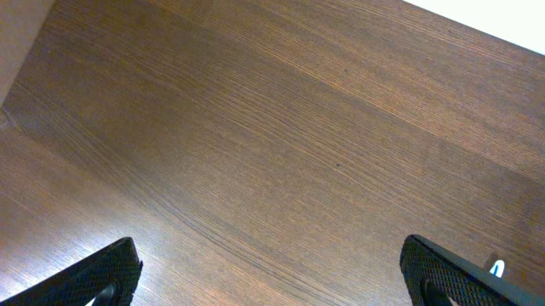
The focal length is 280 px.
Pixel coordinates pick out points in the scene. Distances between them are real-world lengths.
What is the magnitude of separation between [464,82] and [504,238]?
0.203 m

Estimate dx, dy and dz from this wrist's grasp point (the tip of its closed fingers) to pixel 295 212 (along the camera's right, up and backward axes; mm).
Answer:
(30, -47, -278)

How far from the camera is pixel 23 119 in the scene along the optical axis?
44.3 centimetres

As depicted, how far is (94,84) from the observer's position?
0.430 m

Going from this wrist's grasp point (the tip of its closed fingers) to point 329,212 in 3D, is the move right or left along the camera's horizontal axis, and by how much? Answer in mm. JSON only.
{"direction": "right", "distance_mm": 75}

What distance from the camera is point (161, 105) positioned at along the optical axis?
16.20 inches

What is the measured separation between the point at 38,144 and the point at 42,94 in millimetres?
80

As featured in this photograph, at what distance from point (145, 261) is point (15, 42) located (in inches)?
15.80

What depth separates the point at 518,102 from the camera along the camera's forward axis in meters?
0.348

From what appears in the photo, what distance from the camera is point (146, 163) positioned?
1.336 ft

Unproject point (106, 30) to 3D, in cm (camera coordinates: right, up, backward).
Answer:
(-26.6, 19.6, -43.6)

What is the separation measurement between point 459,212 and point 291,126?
0.790 feet

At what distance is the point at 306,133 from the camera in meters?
0.380

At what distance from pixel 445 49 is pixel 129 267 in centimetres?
42.8

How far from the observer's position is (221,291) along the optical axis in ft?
1.238

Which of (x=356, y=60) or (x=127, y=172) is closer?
(x=356, y=60)

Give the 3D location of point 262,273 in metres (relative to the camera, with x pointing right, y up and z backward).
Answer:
(-0.014, -0.162, -0.372)

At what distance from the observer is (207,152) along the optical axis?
0.396 m

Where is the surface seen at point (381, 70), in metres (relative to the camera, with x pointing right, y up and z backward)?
(0.147, 0.113, -0.373)

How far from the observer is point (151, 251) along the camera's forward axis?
395 mm

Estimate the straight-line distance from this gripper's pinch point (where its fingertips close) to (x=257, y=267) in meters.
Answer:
0.304

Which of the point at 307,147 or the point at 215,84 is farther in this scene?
the point at 215,84

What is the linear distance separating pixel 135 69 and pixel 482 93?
489 millimetres

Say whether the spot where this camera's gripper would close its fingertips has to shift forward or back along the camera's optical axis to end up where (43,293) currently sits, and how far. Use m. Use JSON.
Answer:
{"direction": "back", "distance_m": 0.036}
